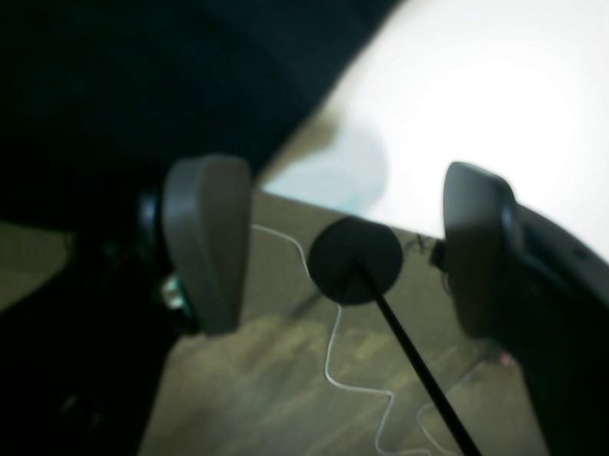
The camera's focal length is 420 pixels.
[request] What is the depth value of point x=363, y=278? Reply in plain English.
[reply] The depth of point x=363, y=278 is 96.1 cm.
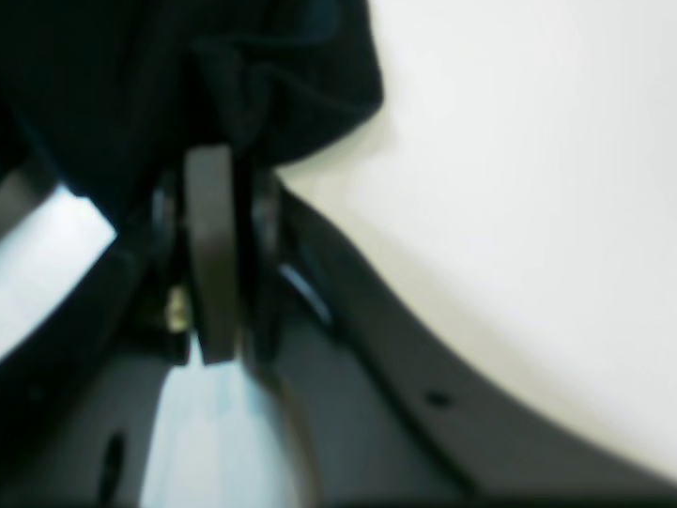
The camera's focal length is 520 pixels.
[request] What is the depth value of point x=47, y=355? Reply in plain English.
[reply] The depth of point x=47, y=355 is 5.9 cm.
